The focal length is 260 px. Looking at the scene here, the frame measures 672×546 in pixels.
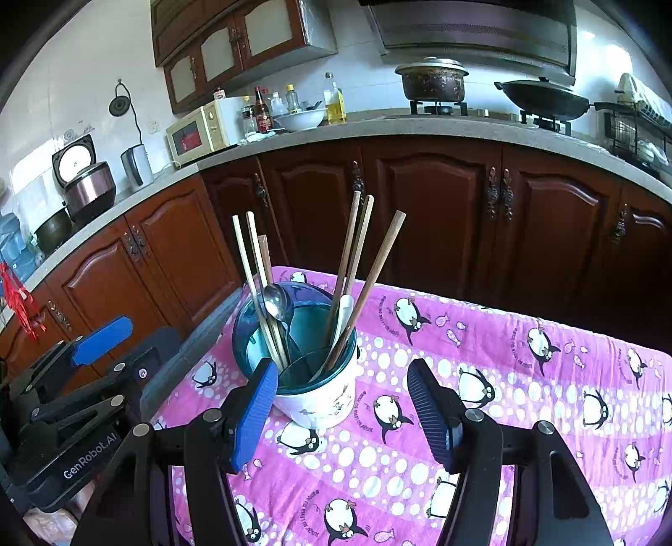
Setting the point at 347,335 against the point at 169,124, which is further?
the point at 169,124

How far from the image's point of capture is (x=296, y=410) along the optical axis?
232mm

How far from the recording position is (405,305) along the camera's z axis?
355 millimetres

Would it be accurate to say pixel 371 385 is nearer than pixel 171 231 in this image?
Yes

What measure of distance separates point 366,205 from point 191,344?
4.097 feet

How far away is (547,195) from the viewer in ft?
1.58

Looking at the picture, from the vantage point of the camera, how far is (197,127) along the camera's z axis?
1007mm

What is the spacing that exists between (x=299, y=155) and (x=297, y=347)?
0.71m

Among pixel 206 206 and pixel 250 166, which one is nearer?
pixel 250 166

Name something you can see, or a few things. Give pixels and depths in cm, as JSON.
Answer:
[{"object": "cloth-covered table", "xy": [524, 378], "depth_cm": 26.1}, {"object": "white spoon", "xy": [345, 311], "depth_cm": 23.6}, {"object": "holder", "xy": [319, 398], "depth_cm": 21.9}, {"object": "metal spoon", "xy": [274, 300], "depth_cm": 26.4}]

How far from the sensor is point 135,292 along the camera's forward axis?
0.84 metres

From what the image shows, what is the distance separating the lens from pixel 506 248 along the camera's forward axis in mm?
640

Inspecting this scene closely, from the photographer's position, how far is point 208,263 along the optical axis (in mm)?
1173

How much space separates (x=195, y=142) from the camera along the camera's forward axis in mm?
1076

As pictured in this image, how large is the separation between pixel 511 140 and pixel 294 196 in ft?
2.40

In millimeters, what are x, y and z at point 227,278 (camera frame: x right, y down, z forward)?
(-602, -110, 1311)

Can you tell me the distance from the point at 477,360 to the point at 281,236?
0.91 metres

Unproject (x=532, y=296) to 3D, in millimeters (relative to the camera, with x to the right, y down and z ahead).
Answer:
(637, -9, 677)
